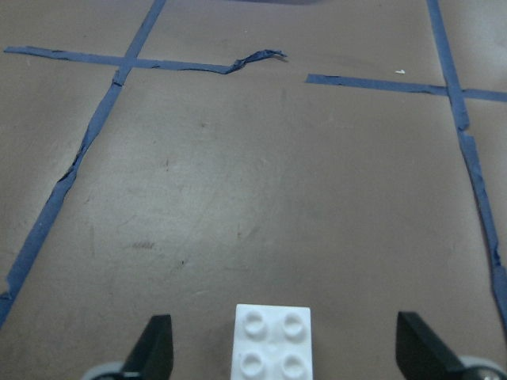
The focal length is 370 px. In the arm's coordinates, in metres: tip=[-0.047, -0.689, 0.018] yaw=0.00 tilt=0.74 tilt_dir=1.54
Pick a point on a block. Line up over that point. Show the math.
Block: pixel (272, 353)
Where the gripper would land: (282, 322)
Offset right in the image ≈ -0.005 m
Offset up in the image ≈ -0.014 m
Image right, in the arm's axes = (cos(yaw), sin(yaw)) = (cos(0.00), sin(0.00)) = (1.000, 0.000)
Image up, in the arm's axes = (-sin(yaw), cos(yaw)) = (0.000, 1.000)
Move = offset right × image right + offset up × image up = -0.005 × (1.000, 0.000) + (-0.014) × (0.000, 1.000) = (-0.005, -0.014) m
Goal = tip + move = (-0.047, -0.689) + (-0.005, -0.014) = (-0.052, -0.703) m
Distance to move = √((-0.005)² + (-0.014)²) = 0.015 m
Lined up already (within 0.02 m)? 0.015 < 0.02, so yes
